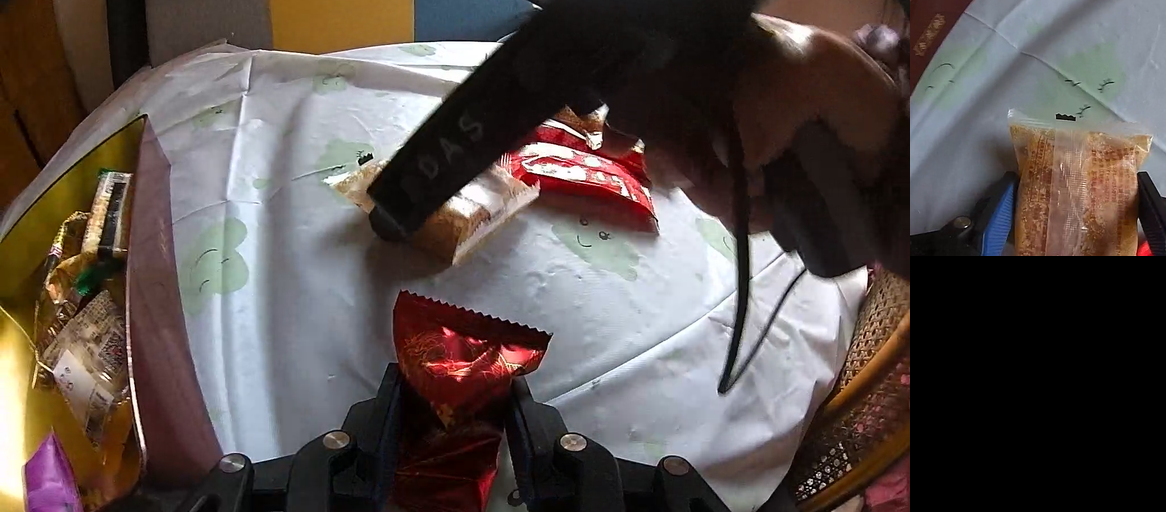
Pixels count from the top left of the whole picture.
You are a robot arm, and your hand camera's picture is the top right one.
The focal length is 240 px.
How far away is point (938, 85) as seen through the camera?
0.165 metres

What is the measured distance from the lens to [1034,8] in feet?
0.537

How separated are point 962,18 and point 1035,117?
0.111 metres

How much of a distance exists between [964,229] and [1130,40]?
0.465ft

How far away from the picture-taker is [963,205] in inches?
5.37

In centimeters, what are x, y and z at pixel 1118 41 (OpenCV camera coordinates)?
(5.1, -5.6, 14.1)

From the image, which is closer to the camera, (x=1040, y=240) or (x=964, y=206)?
(x=1040, y=240)

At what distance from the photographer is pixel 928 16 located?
14.8cm

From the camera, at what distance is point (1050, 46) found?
0.496 ft

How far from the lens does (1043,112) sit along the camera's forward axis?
0.458 ft

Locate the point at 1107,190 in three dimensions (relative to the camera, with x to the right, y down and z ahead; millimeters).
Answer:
(29, 27, 97)

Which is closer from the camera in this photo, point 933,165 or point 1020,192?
point 1020,192

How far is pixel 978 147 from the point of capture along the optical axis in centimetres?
14.3

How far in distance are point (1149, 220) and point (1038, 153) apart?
0.186 feet

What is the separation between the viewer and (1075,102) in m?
0.137

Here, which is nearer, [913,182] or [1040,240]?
[1040,240]

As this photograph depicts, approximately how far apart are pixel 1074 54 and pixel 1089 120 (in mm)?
45
